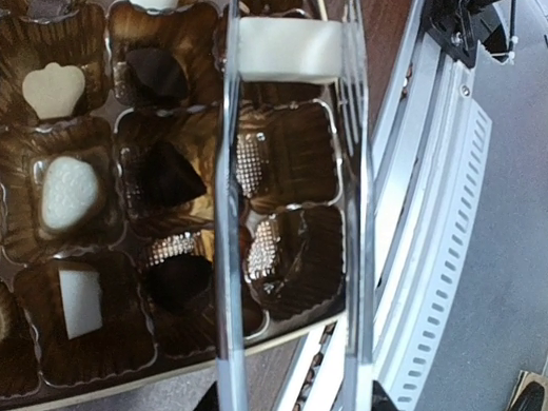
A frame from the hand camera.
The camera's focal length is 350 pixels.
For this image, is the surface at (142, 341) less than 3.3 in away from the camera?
No.

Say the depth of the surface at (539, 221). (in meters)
0.337 m.

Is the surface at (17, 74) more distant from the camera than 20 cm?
No.

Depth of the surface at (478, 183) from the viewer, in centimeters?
27.4 cm.

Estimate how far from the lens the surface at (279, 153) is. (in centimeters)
16.0 cm.

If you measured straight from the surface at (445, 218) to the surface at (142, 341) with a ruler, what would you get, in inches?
8.9 in.

